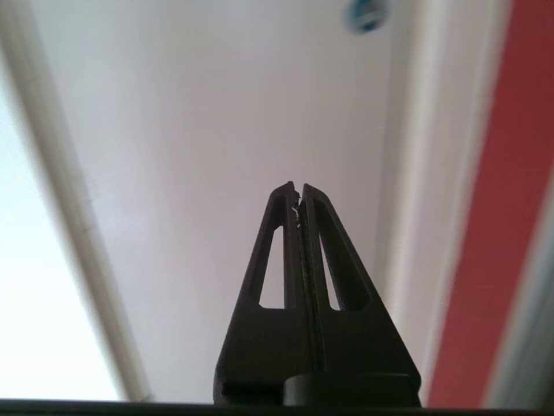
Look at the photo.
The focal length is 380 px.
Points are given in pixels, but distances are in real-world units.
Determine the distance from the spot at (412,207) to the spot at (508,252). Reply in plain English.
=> As the crow flies, the spot at (412,207) to the spot at (508,252) is 15.9 cm.
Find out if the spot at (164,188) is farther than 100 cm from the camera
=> No
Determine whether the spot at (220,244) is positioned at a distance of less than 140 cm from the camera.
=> Yes
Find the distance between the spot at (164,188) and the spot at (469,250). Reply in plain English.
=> The segment joining the spot at (164,188) and the spot at (469,250) has a length of 52.8 cm.
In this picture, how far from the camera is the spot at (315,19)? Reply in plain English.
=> The camera depth at the spot at (315,19) is 53.0 cm.
